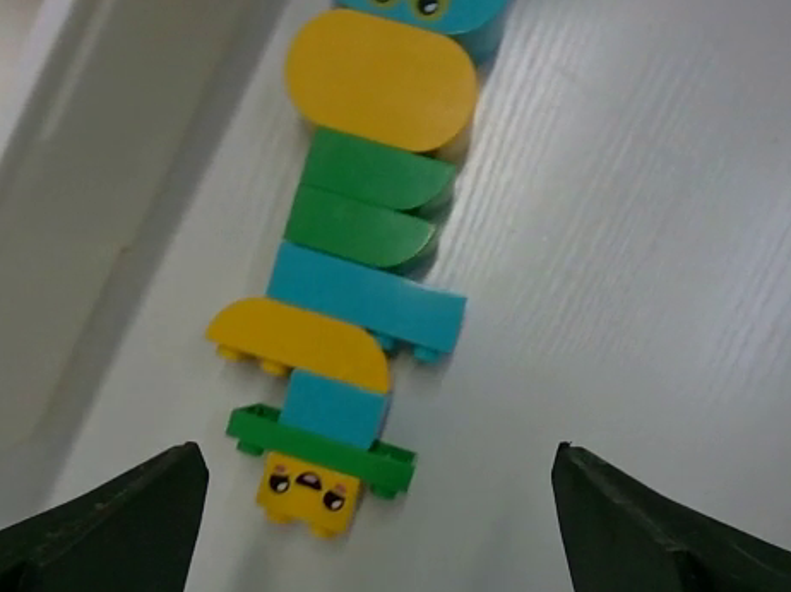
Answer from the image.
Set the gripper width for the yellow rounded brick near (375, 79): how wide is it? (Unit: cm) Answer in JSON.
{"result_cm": 4}
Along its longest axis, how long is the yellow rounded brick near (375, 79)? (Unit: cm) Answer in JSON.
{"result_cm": 6}
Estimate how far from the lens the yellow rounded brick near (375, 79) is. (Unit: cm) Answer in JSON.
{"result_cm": 21}
